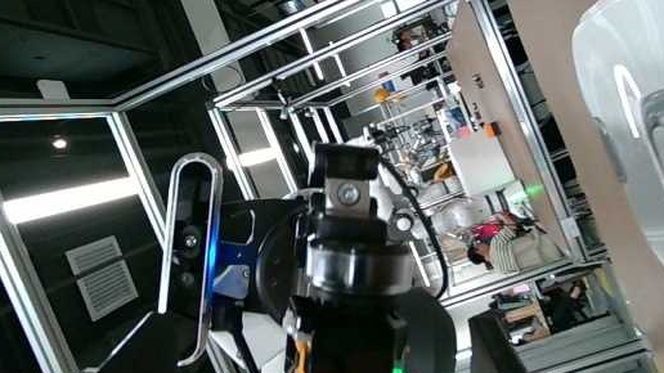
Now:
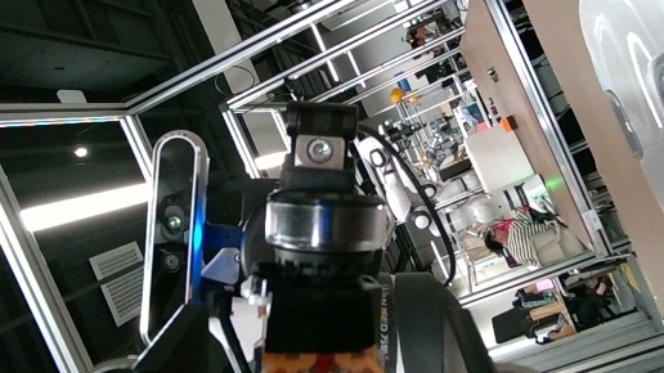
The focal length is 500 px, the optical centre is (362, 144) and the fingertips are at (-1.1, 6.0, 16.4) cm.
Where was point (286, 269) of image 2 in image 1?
[323, 308]
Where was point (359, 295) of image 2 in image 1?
[390, 332]
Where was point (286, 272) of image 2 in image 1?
[323, 310]
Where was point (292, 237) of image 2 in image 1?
[332, 281]
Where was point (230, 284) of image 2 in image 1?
[240, 300]
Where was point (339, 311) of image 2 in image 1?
[372, 347]
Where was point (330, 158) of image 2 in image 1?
[357, 201]
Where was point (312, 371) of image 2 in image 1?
out of view
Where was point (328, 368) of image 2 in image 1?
out of view
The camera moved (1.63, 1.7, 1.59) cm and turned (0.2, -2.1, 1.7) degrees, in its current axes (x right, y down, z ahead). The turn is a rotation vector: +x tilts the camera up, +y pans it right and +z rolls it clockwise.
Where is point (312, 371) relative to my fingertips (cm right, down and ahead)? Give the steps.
Match in image 1: out of view, so can't triangulate
Depth ≈ 14.7 cm
Right of the camera = (x − centre x) × depth / focal length = (312 − 362) × 14.7 / 500 = -1.5 cm
Down from the camera = (y − centre y) × depth / focal length = (371 − 144) × 14.7 / 500 = 6.7 cm
From the fingertips = (right, down, depth) − fingertips = (-1.5, 6.7, 14.7) − (-1.1, 6.0, 16.4) = (-0.4, 0.7, -1.7) cm
Between the fingers? yes
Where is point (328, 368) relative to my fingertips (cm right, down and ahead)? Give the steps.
Match in image 1: out of view, so can't triangulate
Depth ≈ 14.8 cm
Right of the camera = (x − centre x) × depth / focal length = (328 − 362) × 14.8 / 500 = -1.0 cm
Down from the camera = (y − centre y) × depth / focal length = (368 − 144) × 14.8 / 500 = 6.6 cm
From the fingertips = (right, down, depth) − fingertips = (-1.0, 6.6, 14.8) − (-1.1, 6.0, 16.4) = (0.1, 0.6, -1.6) cm
Between the fingers? yes
